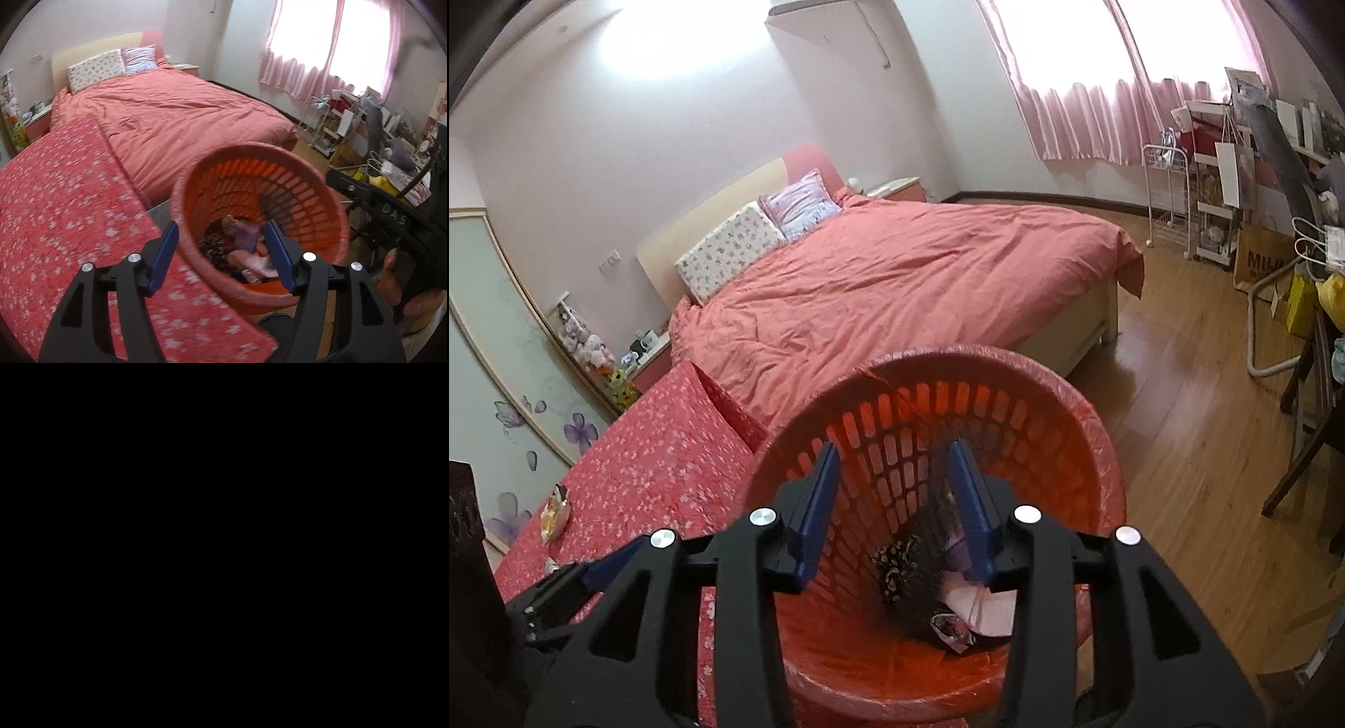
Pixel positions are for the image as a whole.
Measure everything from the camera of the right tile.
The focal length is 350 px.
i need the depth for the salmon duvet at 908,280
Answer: 94.7 centimeters.
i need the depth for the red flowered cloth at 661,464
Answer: 29.8 centimeters.
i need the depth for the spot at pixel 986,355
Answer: 24.4 centimeters.
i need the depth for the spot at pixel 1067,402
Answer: 18.9 centimeters.
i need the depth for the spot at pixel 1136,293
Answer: 92.5 centimeters.
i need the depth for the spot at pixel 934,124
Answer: 241.0 centimeters.
